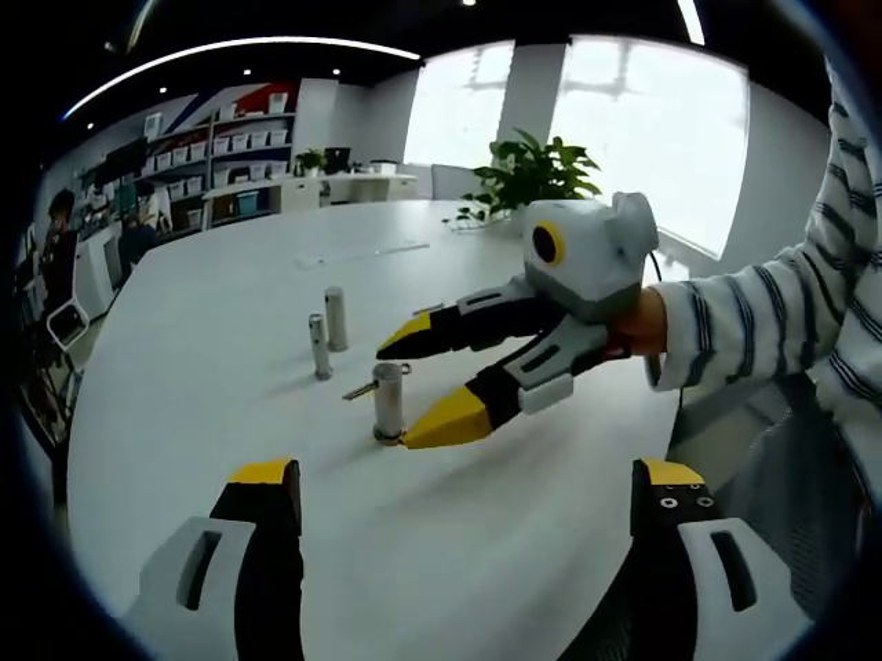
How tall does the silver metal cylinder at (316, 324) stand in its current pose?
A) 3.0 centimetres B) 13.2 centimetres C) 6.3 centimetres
C
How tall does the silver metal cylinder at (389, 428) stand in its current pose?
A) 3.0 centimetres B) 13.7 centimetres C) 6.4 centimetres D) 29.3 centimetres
C
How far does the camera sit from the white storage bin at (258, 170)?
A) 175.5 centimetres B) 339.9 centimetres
B
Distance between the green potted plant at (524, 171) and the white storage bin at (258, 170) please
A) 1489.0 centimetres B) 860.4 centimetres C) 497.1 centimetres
C
